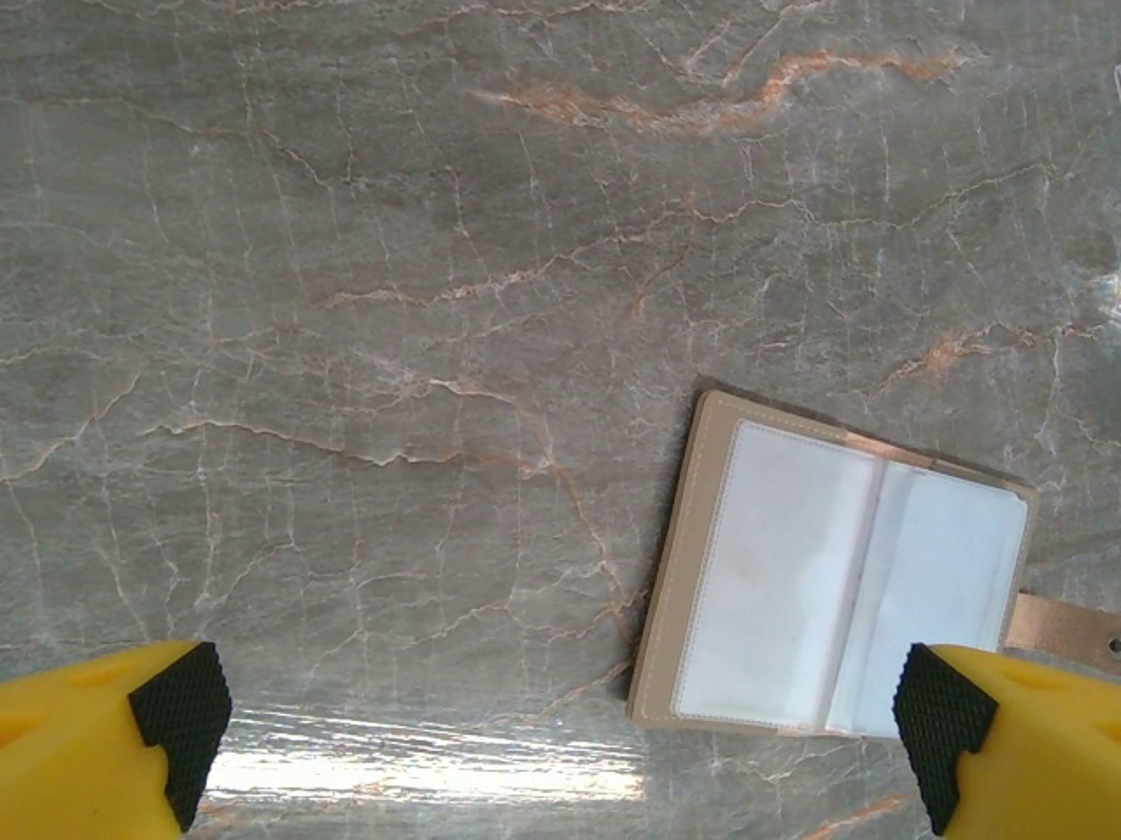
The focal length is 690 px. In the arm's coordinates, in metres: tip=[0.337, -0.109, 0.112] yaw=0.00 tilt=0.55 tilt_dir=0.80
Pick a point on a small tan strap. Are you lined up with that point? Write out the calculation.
Small tan strap: at (1060, 620)
Spot straight below the gripper: (419, 530)
Error right in the picture ≈ 0.256 m
Error up in the picture ≈ -0.062 m
Picture right, in the arm's axes = (cos(yaw), sin(yaw)) = (cos(0.00), sin(0.00)) = (1.000, 0.000)
Picture up, in the arm's axes = (-sin(yaw), cos(yaw)) = (0.000, 1.000)
Move = error right × picture right + error up × picture up = 0.256 × (1.000, 0.000) + (-0.062) × (0.000, 1.000) = (0.256, -0.062) m
New position = tip + move = (0.337, -0.109) + (0.256, -0.062) = (0.593, -0.171) m
Length of the move = √(0.256² + (-0.062)²) = 0.263 m
Lined up (within 0.02 m)? 0.263 ≥ 0.02, so no
